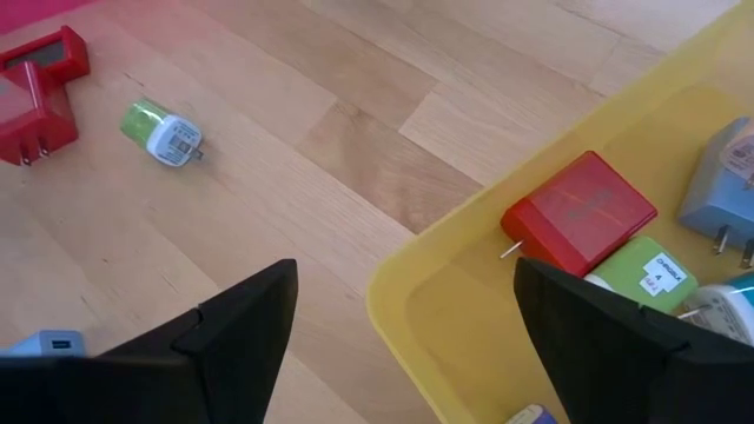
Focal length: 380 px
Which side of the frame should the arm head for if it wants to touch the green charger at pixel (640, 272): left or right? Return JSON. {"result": "right"}
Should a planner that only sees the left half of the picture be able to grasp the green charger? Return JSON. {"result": "no"}
